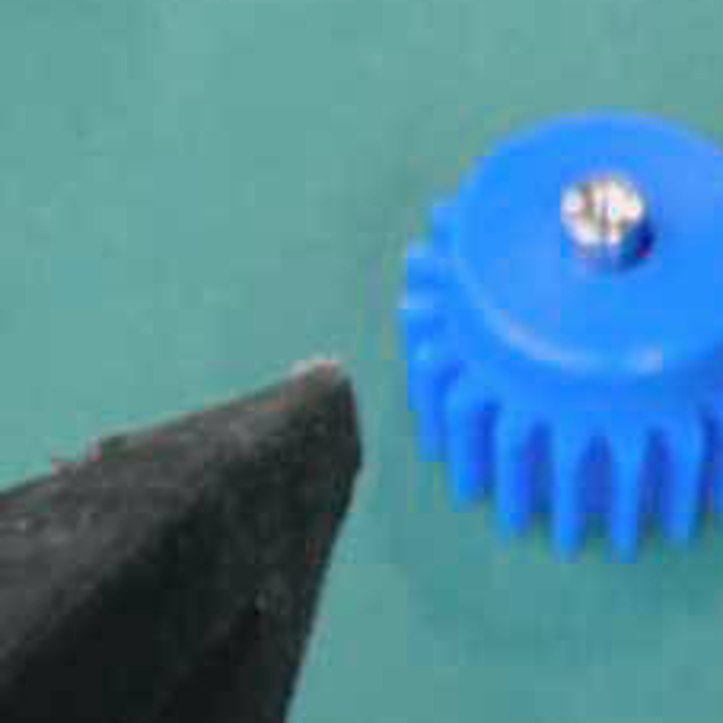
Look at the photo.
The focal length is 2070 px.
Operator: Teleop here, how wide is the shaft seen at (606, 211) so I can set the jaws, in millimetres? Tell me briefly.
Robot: Measured across, the shaft seen at (606, 211) comes to 13 millimetres.
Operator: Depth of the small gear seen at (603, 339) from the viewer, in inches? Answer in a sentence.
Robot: The small gear seen at (603, 339) has a depth from the camera of 11.8 inches.
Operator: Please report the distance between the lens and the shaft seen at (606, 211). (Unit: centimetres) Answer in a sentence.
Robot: Relative to the camera, the shaft seen at (606, 211) sits at a depth of 30.6 centimetres.
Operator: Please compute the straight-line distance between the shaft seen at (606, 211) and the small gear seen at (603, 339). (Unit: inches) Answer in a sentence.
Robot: The direct distance between the shaft seen at (606, 211) and the small gear seen at (603, 339) works out to 0.8 inches.
